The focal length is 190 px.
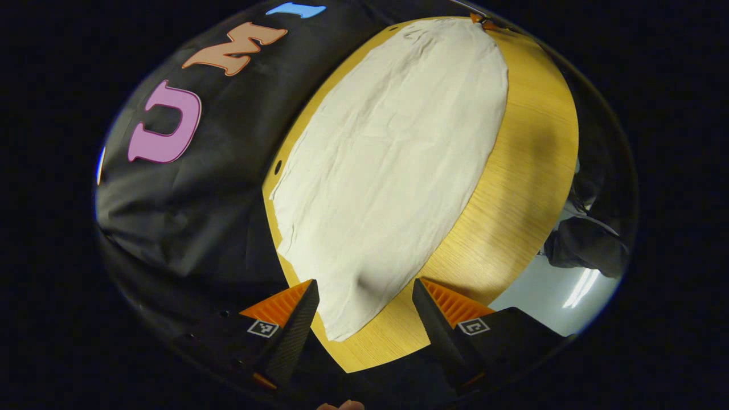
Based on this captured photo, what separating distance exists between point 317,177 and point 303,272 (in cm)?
17.7

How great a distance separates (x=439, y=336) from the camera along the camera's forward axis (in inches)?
2.90

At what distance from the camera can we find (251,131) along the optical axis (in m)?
0.515

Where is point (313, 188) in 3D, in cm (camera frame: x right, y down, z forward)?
(-8.5, -3.8, 29.4)

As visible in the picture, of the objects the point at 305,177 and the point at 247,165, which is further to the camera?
the point at 247,165

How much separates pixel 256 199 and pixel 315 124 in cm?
44.9

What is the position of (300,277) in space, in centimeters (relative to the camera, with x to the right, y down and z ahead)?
(-10.3, 12.5, 26.2)

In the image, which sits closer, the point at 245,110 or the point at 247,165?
the point at 245,110

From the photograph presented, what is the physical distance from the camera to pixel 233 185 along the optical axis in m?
0.567

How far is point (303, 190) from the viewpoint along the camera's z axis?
32.5 cm

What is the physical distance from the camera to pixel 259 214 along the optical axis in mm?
672

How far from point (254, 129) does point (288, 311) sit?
0.685m

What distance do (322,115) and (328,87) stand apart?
23.5 centimetres

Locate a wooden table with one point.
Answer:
[529, 188]

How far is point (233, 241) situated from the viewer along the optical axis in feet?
1.991

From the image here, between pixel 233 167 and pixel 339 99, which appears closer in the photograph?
pixel 339 99

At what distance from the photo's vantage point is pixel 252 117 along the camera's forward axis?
0.484 metres

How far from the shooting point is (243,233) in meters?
0.636
